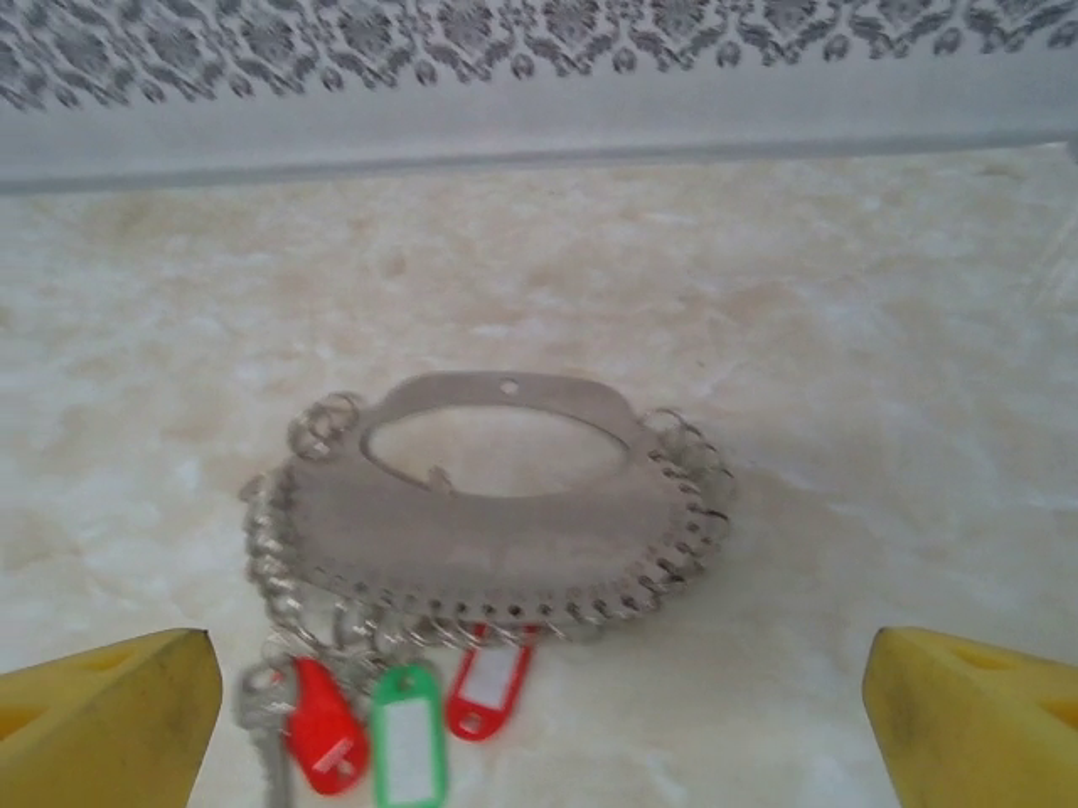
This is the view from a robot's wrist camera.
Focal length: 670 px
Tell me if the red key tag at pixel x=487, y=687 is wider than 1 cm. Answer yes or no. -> yes
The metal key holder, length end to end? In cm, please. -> It comes to about 19.6 cm.
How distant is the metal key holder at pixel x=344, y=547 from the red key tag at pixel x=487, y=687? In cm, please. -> approx 8.0 cm
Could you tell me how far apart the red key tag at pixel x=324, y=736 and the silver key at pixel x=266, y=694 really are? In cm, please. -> I'd say 3.1 cm.
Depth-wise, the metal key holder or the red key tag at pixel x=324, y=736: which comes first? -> Closer: the red key tag
